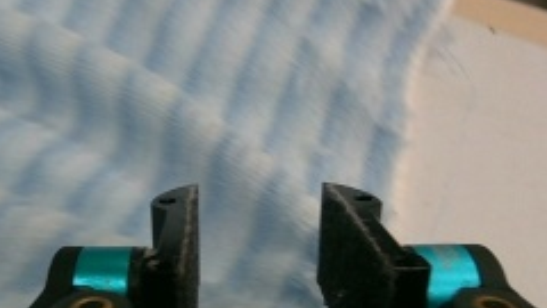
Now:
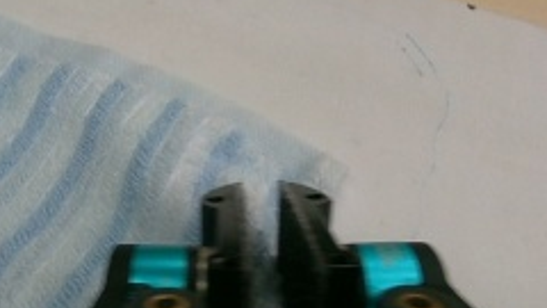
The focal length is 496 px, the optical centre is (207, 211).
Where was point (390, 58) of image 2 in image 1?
[430, 61]
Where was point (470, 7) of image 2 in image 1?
[491, 31]
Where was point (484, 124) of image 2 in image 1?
[499, 110]
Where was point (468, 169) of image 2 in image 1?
[486, 139]
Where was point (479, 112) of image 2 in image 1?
[496, 102]
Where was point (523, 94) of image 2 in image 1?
[528, 92]
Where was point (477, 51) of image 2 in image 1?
[495, 61]
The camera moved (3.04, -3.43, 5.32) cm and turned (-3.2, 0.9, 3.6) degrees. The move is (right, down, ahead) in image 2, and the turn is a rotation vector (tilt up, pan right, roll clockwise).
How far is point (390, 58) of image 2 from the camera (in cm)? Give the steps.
Same point in image 1: (430, 61)
Lens distortion: small
Corrected for the turn = (430, 61) rotated by (3.2, -0.9, -3.6) degrees = (414, 18)
Parallax in y = 18 - 58 = -40 px
Pixels from centre = 18 - 211 = -193 px
Depth = (focal length * move down - pixels from centre * move ahead) / parallax = (496 * (-3.43) - (-193) * 5.32) / (-40) = (-1701.28 - (-1026.76)) / (-40) = -674.52 / (-40) = 16.9 cm
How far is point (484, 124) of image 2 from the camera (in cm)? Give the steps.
Same point in image 1: (499, 110)
Lens distortion: small
Corrected for the turn = (499, 110) rotated by (3.2, -0.9, -3.6) degrees = (485, 64)
Parallax in y = 64 - 124 = -60 px
Pixels from centre = 64 - 211 = -147 px
Depth = (focal length * move down - pixels from centre * move ahead) / parallax = (496 * (-3.43) - (-147) * 5.32) / (-60) = (-1701.28 - (-782.04)) / (-60) = -919.24 / (-60) = 15.3 cm
